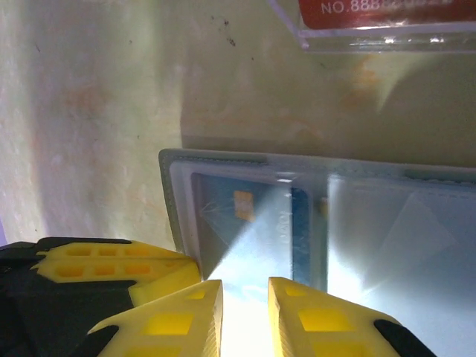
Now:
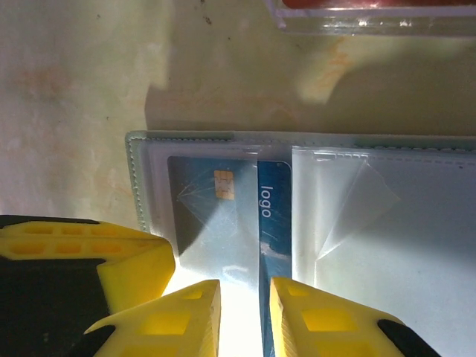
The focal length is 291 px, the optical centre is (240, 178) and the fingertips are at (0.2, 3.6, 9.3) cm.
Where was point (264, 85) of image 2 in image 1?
[288, 104]
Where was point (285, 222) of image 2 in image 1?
[304, 248]
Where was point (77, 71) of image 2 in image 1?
[111, 92]
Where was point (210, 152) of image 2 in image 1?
[234, 173]
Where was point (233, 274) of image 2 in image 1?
[252, 293]
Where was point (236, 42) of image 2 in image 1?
[260, 62]
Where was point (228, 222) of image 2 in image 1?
[248, 242]
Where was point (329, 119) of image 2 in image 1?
[357, 140]
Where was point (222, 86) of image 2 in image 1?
[246, 106]
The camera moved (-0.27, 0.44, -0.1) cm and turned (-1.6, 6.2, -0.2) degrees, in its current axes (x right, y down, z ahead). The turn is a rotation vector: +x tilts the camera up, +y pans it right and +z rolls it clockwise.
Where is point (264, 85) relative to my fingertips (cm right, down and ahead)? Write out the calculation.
Match in image 1: (288, 104)
Lens distortion: small, but the shift is too small to rely on once the turn is undone
Depth by eye ~ 9.9 cm
Right of the camera = (x - centre x) * depth / focal length = (264 - 240) * 9.9 / 291 = 0.8 cm
Down from the camera = (y - centre y) * depth / focal length = (85 - 178) * 9.9 / 291 = -3.2 cm
Offset = (right, down, depth) - fingertips = (0.8, -3.2, 9.9) - (0.2, 3.6, 9.3) = (0.6, -6.8, 0.6) cm
Would closing now pinch that exact spot? no
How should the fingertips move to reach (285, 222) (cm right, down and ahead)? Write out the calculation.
Match in image 1: (304, 248)
Lens distortion: too large to triangulate
Depth by eye ~ 9.8 cm
Right of the camera = (x - centre x) * depth / focal length = (285 - 240) * 9.8 / 291 = 1.5 cm
Down from the camera = (y - centre y) * depth / focal length = (222 - 178) * 9.8 / 291 = 1.5 cm
Offset = (right, down, depth) - fingertips = (1.5, 1.5, 9.8) - (0.2, 3.6, 9.3) = (1.3, -2.1, 0.5) cm
Would closing now pinch that exact spot? maybe
